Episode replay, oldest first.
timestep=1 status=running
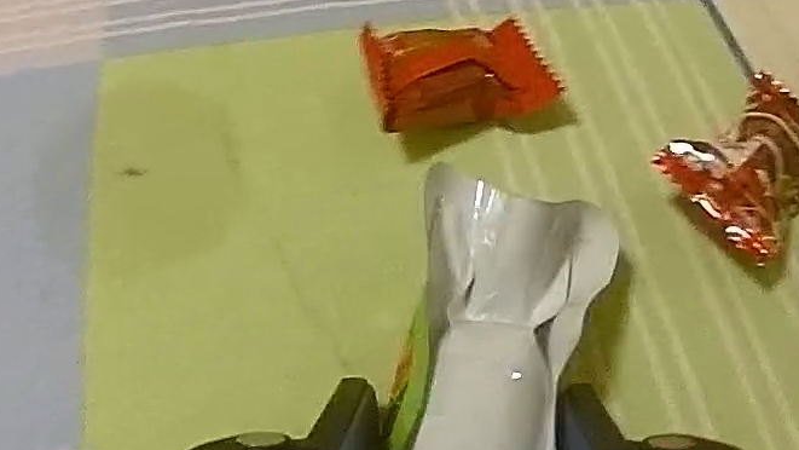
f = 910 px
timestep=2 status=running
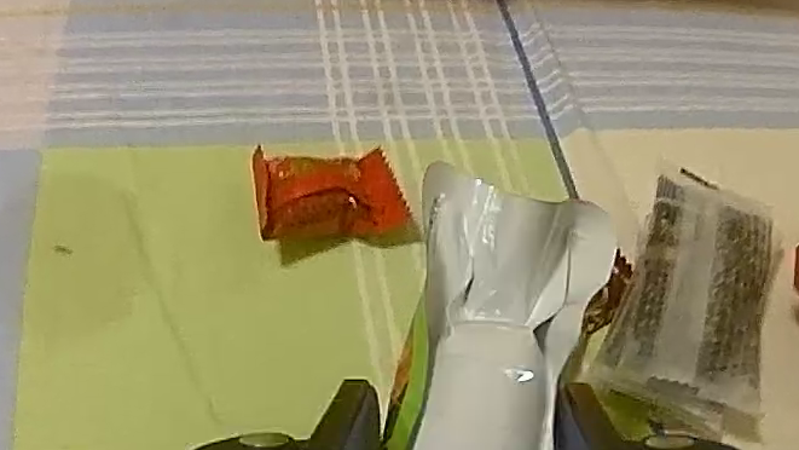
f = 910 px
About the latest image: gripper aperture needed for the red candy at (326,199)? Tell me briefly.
My estimate is 2.6 centimetres.
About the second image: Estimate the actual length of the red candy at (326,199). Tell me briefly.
around 4.7 centimetres
